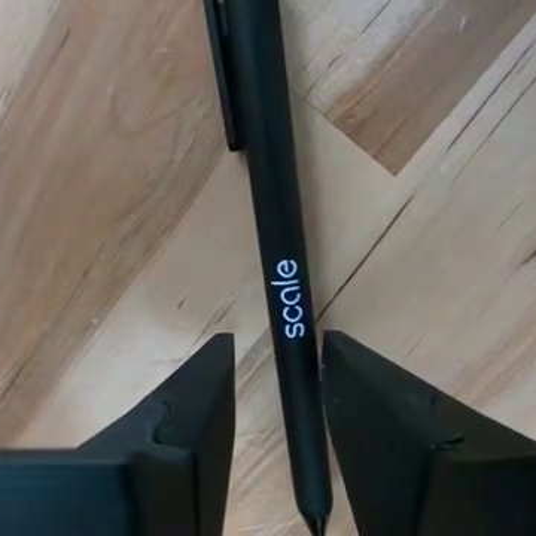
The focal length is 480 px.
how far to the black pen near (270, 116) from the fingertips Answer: 5.2 centimeters
